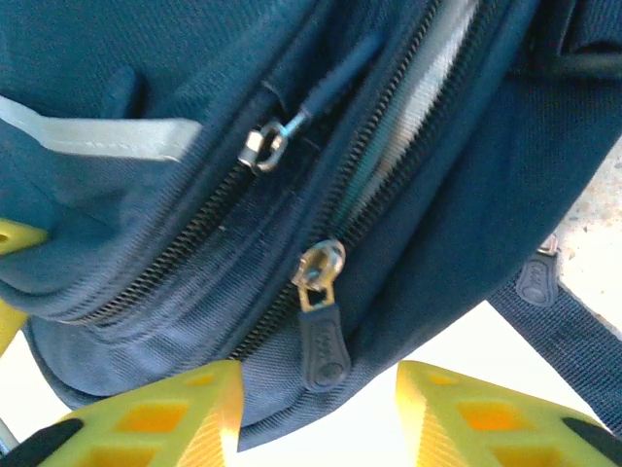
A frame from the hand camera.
Q: Estimate the distance that separates pixel x=122, y=424 and pixel x=575, y=400. Give it in cm. Format: JSON
A: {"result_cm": 15.5}
Q: Is pixel x=85, y=190 more than 30 centimeters from where the picture was taken? Format: JSON
A: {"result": false}
Q: Tell me the distance between the camera and pixel x=426, y=390. Give it in cm. Format: JSON
A: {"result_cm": 7.2}
Q: Which of pixel x=543, y=272 and pixel x=303, y=403 is at the greater distance from the camera? Format: JSON
A: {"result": "pixel x=543, y=272"}
Q: Which has the larger depth value, pixel x=575, y=400 or pixel x=259, y=292? Format: JSON
A: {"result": "pixel x=575, y=400"}
